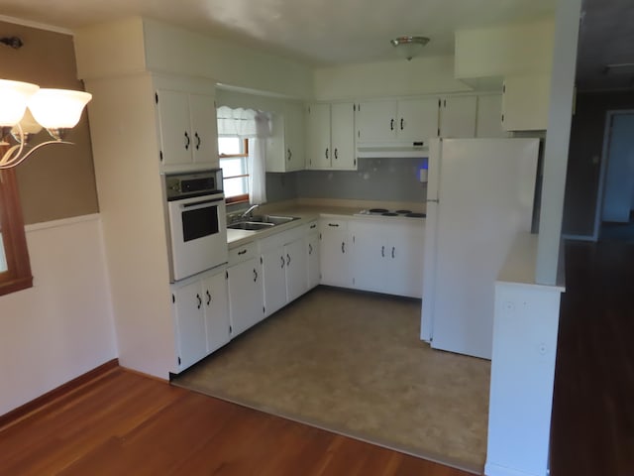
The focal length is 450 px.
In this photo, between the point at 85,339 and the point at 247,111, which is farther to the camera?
the point at 247,111

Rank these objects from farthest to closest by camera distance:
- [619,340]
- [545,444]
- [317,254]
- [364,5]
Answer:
1. [317,254]
2. [619,340]
3. [364,5]
4. [545,444]

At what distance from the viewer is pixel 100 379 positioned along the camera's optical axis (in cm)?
335

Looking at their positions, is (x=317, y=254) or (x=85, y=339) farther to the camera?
(x=317, y=254)

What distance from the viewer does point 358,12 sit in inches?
108

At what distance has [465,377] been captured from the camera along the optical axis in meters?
3.29

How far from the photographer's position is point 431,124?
4.52 metres

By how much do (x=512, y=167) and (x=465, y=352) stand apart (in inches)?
58.5

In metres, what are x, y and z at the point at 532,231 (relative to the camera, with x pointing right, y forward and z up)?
(1.59, 3.33, 0.05)

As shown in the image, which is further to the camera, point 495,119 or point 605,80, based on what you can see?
point 605,80

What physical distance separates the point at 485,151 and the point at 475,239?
0.66 metres

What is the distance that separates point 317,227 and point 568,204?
15.3 feet

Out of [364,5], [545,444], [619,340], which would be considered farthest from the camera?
[619,340]

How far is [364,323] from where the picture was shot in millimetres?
4273

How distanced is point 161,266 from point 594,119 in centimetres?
679

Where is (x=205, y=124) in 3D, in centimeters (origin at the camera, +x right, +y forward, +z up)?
(-81, 329, 82)

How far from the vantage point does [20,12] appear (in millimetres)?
2555

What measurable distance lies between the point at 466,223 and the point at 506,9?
146cm

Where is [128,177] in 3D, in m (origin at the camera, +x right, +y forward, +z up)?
(-1.29, 3.10, 0.42)

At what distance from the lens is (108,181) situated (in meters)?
3.19

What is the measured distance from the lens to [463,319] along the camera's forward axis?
11.8 feet

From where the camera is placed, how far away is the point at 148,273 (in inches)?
125

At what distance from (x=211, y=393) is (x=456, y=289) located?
2.00 metres
